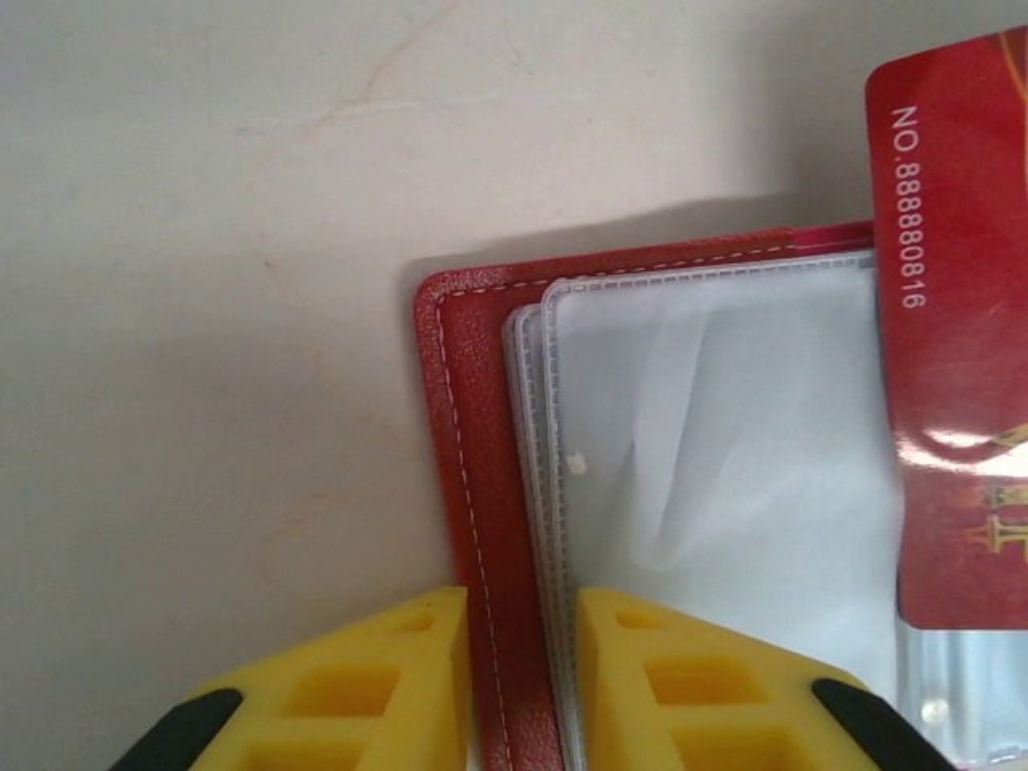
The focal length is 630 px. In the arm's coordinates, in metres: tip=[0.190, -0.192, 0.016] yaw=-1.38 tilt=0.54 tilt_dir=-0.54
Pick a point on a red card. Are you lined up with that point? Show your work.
Red card: pixel (948, 108)
Going straight down, the gripper lands at: (525, 619)
Error right in the picture ≈ 0.047 m
Error up in the picture ≈ 0.069 m
Picture right, in the arm's axes = (cos(yaw), sin(yaw)) = (cos(-1.38), sin(-1.38)) = (0.190, -0.982)
Picture up, in the arm's axes = (-sin(yaw), cos(yaw)) = (0.982, 0.190)
Move = error right · picture right + error up · picture up = 0.047 · (0.190, -0.982) + 0.069 · (0.982, 0.190) = (0.077, -0.033) m
New position = tip + move = (0.190, -0.192) + (0.077, -0.033) = (0.267, -0.225) m
Length of the move = √(0.077² + (-0.033)²) = 0.084 m
Lined up (within 0.02 m)? 0.084 ≥ 0.02, so no
